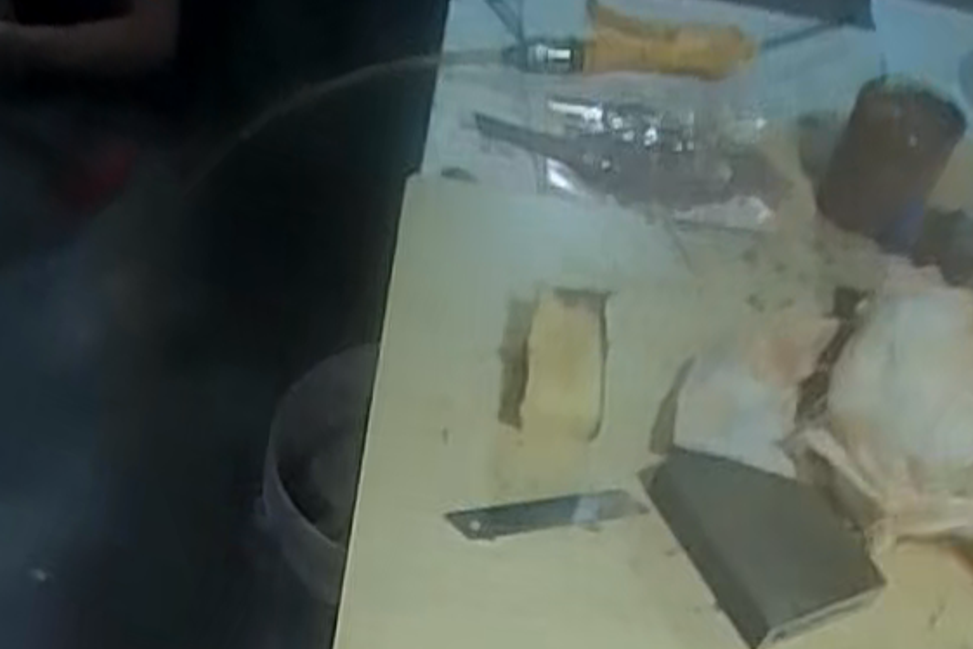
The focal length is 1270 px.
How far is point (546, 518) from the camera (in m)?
0.621
